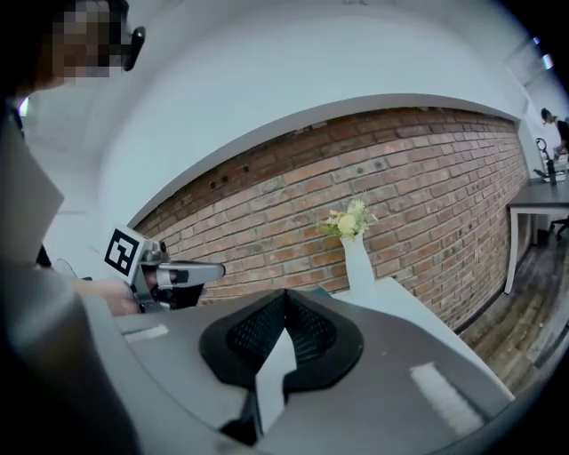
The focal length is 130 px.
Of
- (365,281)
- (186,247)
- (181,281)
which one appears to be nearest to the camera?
(181,281)

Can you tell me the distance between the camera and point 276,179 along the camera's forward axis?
1.773ft

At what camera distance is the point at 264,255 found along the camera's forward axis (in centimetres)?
56.8

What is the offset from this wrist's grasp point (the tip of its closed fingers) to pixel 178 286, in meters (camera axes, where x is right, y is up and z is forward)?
(-0.154, -0.039, 0.049)

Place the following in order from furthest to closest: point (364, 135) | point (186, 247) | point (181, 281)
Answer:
1. point (186, 247)
2. point (364, 135)
3. point (181, 281)

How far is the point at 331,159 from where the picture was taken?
0.493 meters

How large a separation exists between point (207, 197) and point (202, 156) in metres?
0.222

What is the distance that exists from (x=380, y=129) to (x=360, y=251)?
0.529 metres

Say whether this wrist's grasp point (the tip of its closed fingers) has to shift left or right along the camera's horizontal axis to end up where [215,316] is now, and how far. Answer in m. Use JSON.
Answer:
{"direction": "left", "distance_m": 0.032}

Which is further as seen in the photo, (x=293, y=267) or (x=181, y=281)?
(x=293, y=267)

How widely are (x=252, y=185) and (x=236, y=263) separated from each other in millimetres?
367

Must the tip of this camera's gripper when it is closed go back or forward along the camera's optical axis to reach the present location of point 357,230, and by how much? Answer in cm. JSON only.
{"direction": "forward", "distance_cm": 27.5}

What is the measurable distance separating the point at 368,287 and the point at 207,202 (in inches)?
31.10

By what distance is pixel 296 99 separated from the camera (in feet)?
1.202

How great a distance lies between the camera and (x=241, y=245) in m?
0.589

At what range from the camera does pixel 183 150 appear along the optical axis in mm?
465

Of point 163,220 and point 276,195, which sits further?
point 163,220

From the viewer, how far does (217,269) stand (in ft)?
0.669

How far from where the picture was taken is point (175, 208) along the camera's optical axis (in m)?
0.669

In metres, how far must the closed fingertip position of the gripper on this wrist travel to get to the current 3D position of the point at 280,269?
0.473

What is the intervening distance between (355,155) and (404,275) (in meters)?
0.549

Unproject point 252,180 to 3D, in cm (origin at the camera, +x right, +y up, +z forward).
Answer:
(-14.9, 19.2, 56.1)

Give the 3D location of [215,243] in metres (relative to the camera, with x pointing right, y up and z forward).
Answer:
(-0.355, -0.091, 0.617)

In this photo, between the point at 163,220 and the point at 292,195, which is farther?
the point at 163,220

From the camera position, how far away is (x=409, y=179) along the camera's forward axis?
43.1cm

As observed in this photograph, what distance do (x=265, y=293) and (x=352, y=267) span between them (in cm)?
41.4

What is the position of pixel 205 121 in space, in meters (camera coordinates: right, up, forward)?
(-0.346, 0.441, 0.435)
